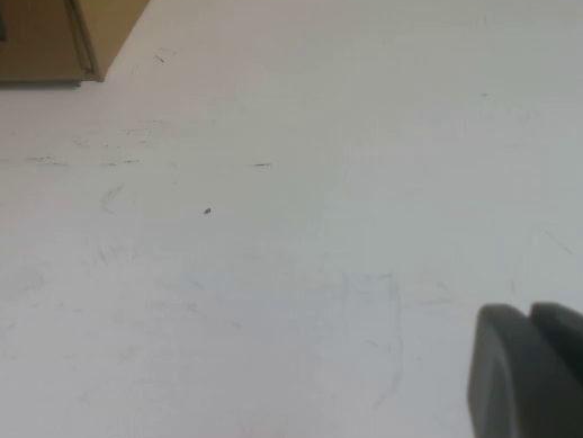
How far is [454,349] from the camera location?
0.601ft

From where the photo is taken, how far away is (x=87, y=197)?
230 millimetres

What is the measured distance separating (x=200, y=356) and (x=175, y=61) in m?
0.158

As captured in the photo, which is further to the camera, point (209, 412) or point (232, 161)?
point (232, 161)

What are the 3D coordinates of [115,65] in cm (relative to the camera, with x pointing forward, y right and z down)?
(29.4, -7.7, -6.7)

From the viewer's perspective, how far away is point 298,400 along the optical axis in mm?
174

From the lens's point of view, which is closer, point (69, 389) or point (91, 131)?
point (69, 389)

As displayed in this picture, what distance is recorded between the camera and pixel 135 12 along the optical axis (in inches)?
12.56

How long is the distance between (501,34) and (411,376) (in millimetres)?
188

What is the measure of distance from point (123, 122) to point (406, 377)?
151mm

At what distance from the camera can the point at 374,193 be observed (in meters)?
0.227

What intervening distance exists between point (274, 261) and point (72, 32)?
0.135 metres

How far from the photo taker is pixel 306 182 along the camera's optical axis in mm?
232

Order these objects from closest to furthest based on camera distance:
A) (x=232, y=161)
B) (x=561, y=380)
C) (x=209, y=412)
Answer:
(x=561, y=380)
(x=209, y=412)
(x=232, y=161)

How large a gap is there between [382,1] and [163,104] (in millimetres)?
129

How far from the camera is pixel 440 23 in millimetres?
316

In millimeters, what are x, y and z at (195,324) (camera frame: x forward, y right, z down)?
(192, -27, 30)

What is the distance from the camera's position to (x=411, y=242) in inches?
8.25

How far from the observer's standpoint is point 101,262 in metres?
0.208

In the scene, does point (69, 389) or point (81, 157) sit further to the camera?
point (81, 157)

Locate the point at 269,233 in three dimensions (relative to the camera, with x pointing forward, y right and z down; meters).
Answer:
(0.214, -0.007, 0.005)

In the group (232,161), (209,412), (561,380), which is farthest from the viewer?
(232,161)

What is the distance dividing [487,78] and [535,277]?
109mm
